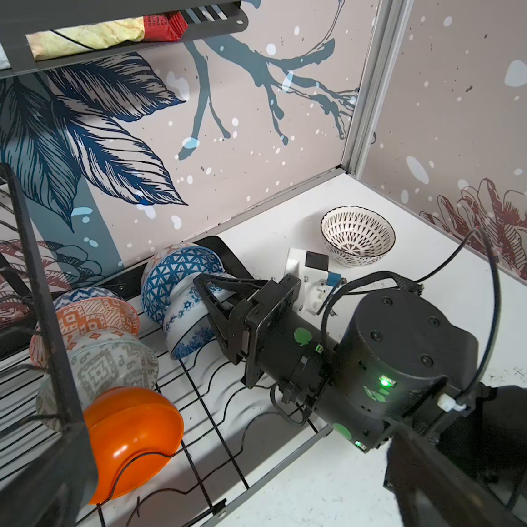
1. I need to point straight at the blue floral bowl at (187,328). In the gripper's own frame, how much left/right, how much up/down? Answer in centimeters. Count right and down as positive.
[-4.7, 10.4]
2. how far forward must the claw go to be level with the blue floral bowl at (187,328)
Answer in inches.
7.4
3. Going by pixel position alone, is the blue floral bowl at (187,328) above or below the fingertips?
above
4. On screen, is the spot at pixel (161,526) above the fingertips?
no
